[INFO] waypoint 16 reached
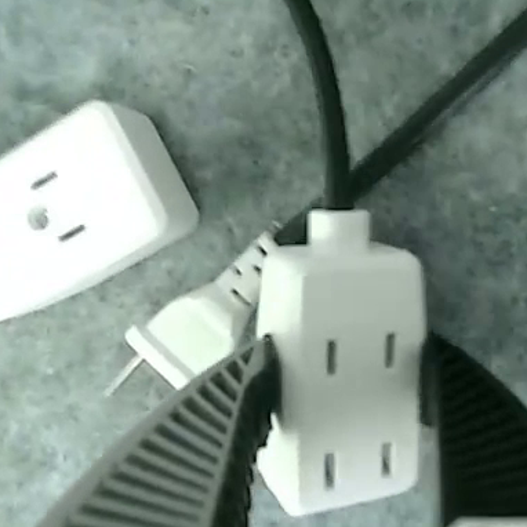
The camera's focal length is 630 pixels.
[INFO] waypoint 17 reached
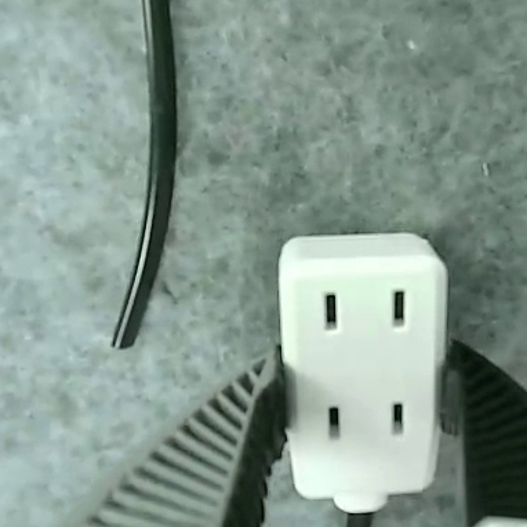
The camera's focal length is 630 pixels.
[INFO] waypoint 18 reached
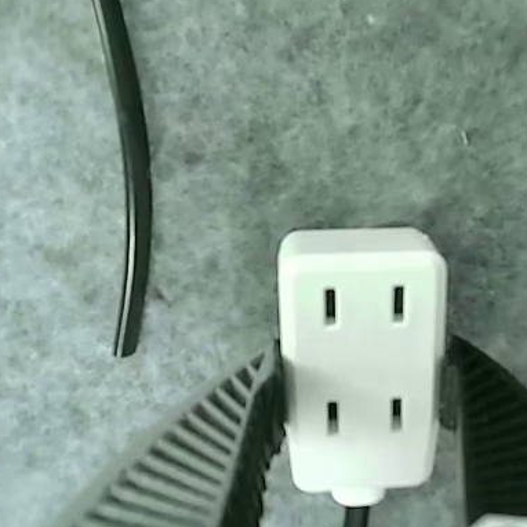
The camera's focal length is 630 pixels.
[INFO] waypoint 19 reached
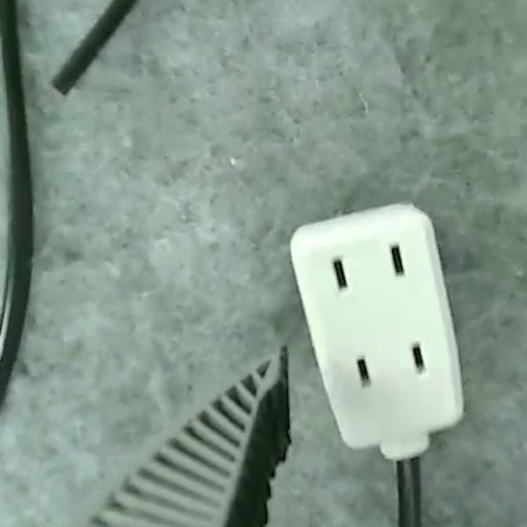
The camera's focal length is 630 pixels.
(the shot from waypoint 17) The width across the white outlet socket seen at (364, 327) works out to 2.6 centimetres.
